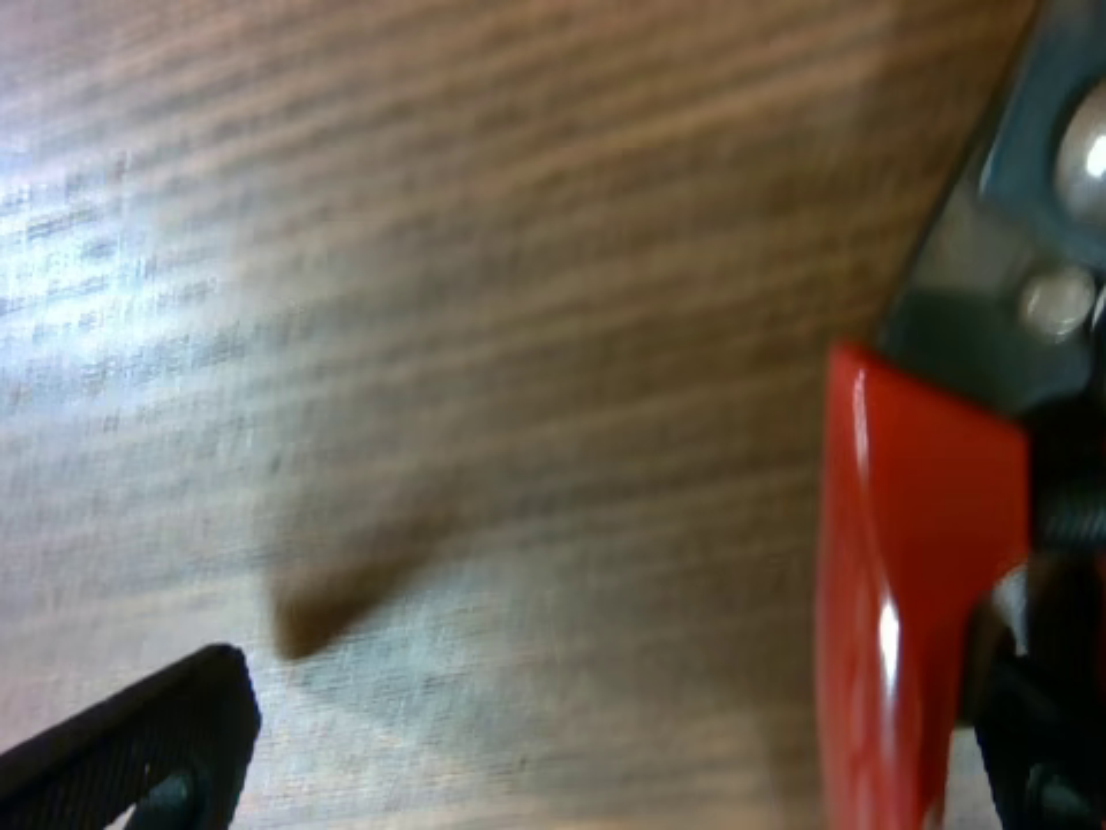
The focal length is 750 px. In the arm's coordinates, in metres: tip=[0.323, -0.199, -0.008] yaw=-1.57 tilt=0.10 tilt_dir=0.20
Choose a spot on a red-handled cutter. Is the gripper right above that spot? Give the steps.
Red-handled cutter: at (1095, 411)
Going straight down, the gripper lands at: (614, 665)
Offset right in the image ≈ 0.047 m
Offset up in the image ≈ 0.041 m
Image right, in the arm's axes = (cos(yaw), sin(yaw)) = (cos(-1.57), sin(-1.57)) = (0.001, -1.000)
Image up, in the arm's axes = (-sin(yaw), cos(yaw)) = (1.000, 0.001)
Move = offset right * image right + offset up * image up = 0.047 * (0.001, -1.000) + 0.041 * (1.000, 0.001) = (0.041, -0.047) m
Goal = tip + move = (0.323, -0.199) + (0.041, -0.047) = (0.364, -0.246) m
Length of the move = sqrt(0.041^2 + (-0.047)^2) = 0.062 m
Lined up (within 0.02 m)? 0.062 >= 0.02, so no
